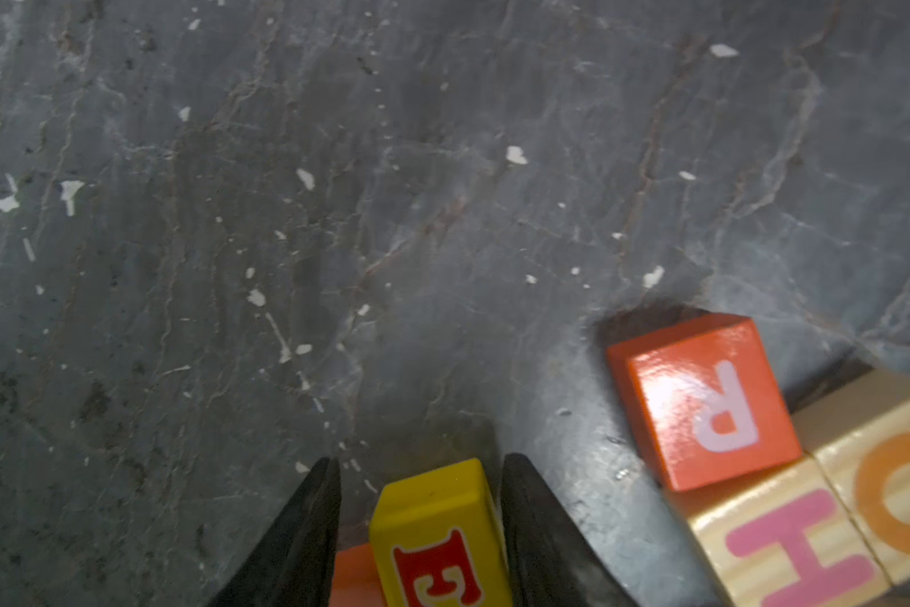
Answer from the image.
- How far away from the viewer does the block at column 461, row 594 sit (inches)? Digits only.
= 3
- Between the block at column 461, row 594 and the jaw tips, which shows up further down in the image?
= the block at column 461, row 594
